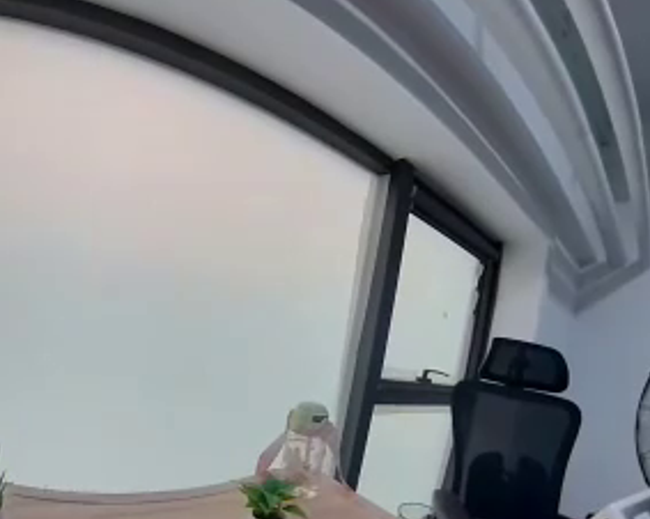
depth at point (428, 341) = 157 centimetres.
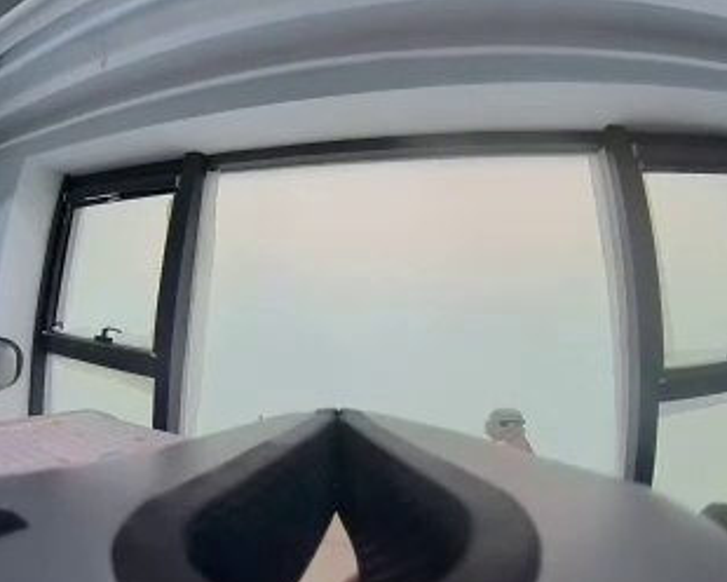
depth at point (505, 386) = 113 centimetres.
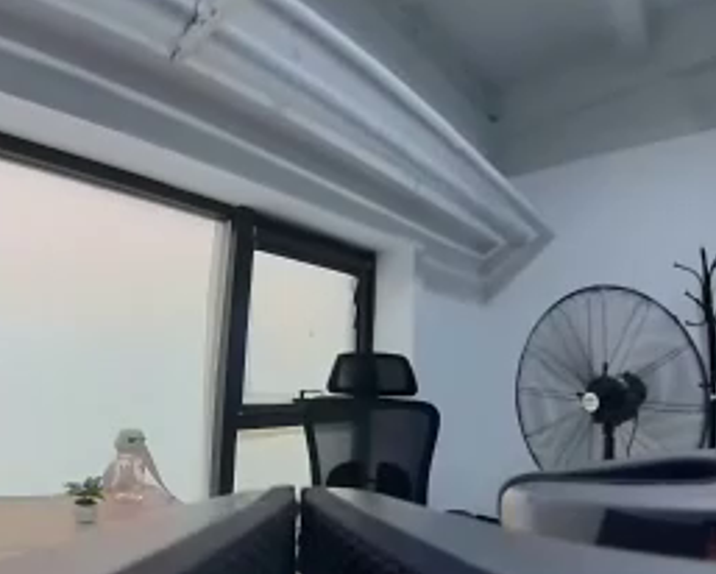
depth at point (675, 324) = 126 centimetres.
